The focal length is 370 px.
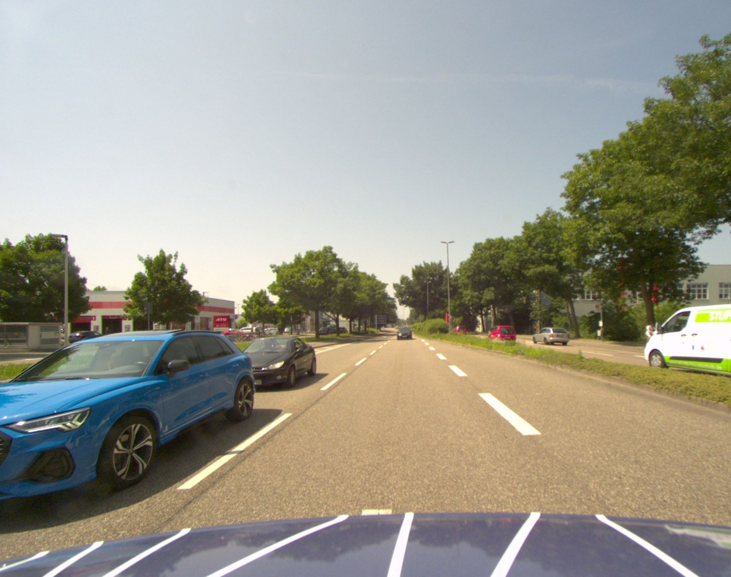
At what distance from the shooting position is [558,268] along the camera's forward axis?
37082 mm

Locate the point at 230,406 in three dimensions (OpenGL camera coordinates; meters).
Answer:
(-2.12, -1.90, -6.09)

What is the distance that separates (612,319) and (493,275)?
2199cm

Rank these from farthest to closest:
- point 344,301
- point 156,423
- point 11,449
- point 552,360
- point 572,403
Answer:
point 344,301 → point 552,360 → point 572,403 → point 156,423 → point 11,449

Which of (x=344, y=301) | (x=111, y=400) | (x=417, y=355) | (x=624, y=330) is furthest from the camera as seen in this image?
(x=344, y=301)

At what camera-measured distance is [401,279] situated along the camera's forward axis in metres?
76.6

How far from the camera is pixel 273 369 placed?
9.71m

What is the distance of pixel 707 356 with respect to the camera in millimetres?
8087

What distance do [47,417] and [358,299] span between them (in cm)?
5054

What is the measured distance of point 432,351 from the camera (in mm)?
22569

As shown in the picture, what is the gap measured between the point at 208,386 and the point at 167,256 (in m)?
36.2

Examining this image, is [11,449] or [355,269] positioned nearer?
[11,449]

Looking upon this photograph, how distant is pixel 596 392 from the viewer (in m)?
7.74

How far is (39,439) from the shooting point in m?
3.32

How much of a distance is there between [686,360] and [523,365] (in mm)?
5238

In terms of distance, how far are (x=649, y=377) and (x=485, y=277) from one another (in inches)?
2019

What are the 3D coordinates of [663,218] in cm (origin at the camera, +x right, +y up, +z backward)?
(1418, 335, -1644)

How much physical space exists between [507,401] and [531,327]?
6988 centimetres

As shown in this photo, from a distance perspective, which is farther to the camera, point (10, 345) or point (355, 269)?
point (355, 269)

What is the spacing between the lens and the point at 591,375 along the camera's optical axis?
938cm

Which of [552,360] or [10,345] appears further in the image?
[10,345]

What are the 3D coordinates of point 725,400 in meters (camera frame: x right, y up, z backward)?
(5.85, -1.78, -5.21)

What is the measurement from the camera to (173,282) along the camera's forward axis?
3496cm
